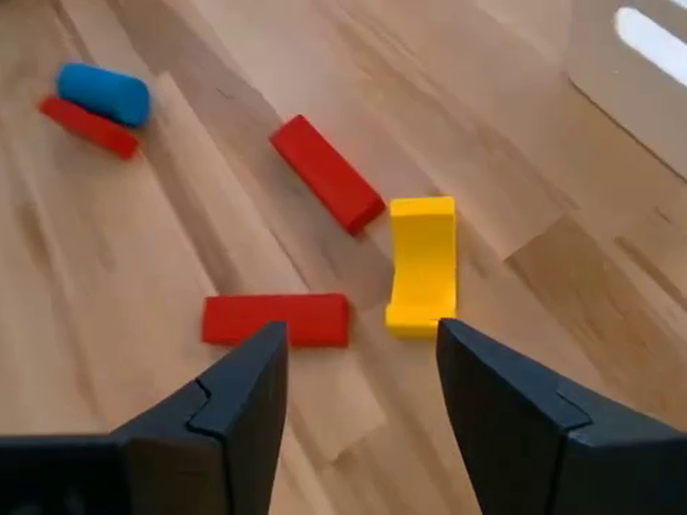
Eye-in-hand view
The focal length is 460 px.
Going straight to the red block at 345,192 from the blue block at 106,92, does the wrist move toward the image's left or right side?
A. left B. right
B
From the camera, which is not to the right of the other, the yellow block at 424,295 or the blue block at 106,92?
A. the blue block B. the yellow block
A
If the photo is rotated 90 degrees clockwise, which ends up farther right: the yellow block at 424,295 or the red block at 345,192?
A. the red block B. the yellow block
A
